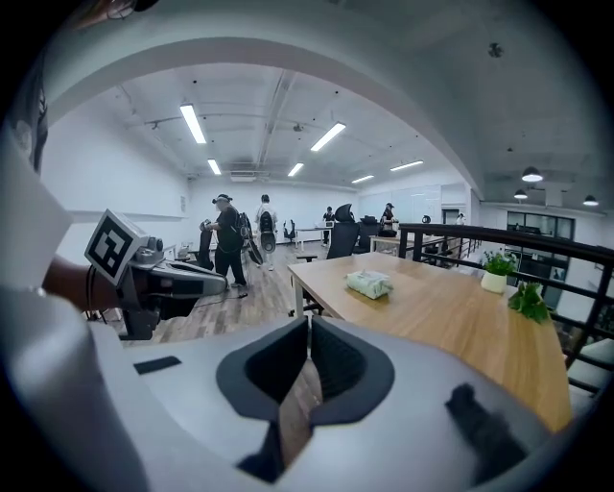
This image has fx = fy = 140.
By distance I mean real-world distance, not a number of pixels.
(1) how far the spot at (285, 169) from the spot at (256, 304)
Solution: 534.9 centimeters
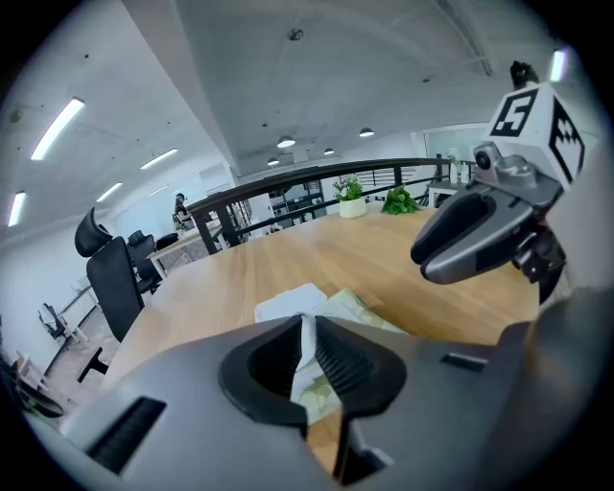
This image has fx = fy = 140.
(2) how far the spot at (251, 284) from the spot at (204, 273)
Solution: 25.1 centimeters
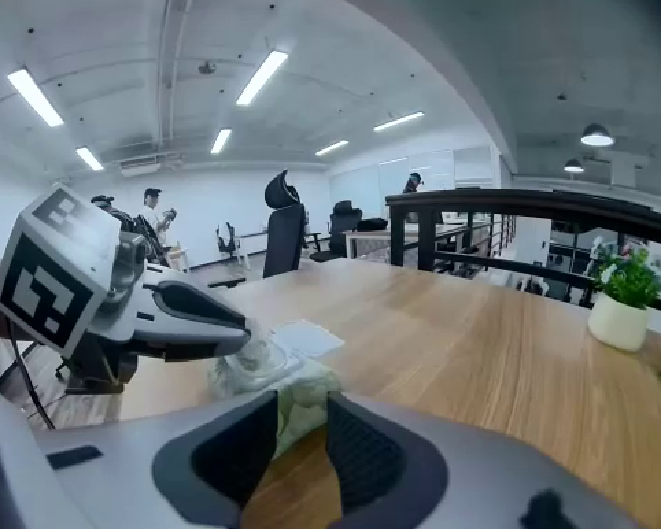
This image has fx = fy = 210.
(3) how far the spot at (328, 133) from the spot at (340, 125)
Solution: 55.9 centimeters
